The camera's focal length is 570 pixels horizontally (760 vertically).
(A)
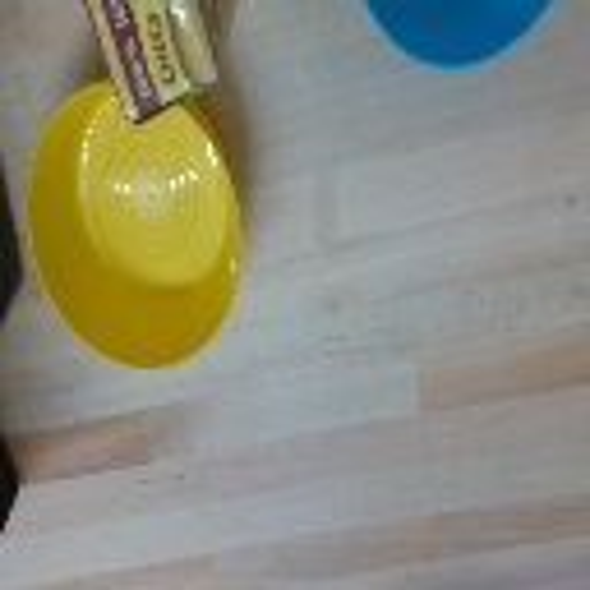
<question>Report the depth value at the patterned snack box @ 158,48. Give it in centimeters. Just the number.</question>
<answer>21.8</answer>
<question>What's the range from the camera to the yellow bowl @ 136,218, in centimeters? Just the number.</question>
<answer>36.2</answer>
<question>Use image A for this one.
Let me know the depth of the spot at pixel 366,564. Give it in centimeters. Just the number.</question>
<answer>46.2</answer>
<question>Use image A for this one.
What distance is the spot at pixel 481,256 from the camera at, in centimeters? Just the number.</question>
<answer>36.7</answer>
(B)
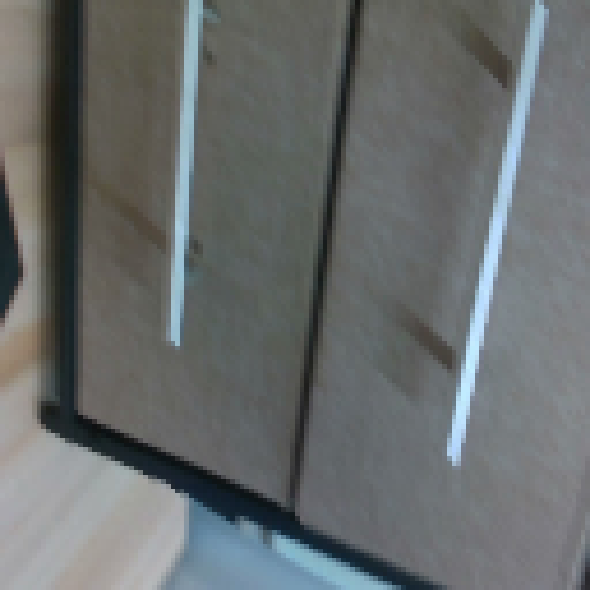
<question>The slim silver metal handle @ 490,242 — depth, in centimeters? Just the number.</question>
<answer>38.1</answer>
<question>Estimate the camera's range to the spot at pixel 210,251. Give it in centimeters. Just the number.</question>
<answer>45.0</answer>
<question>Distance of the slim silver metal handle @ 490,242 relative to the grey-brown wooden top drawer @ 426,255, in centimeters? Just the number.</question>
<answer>4.3</answer>
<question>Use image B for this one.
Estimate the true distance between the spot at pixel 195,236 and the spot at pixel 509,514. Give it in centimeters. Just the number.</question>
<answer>28.2</answer>
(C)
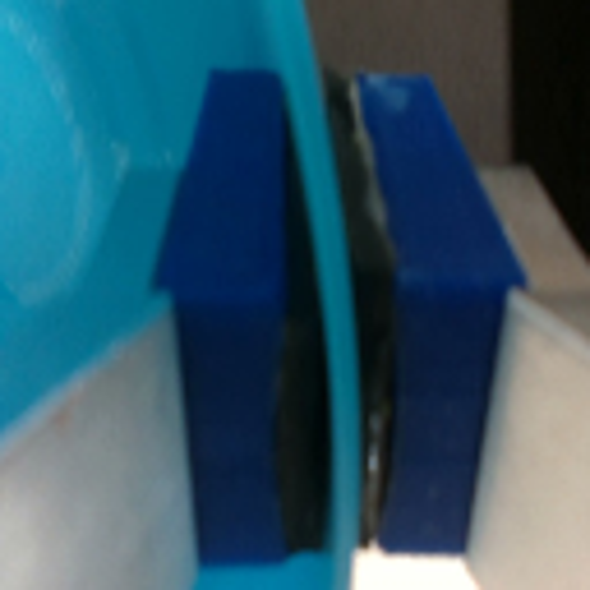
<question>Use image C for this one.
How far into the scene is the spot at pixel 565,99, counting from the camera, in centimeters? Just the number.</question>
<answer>56.1</answer>
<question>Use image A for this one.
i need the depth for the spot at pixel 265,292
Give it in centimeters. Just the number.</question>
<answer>37.6</answer>
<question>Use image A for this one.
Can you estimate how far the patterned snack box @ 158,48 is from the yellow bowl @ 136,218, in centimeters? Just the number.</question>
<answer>15.6</answer>
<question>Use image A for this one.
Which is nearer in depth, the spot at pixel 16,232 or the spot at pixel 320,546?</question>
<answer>spot at pixel 16,232</answer>
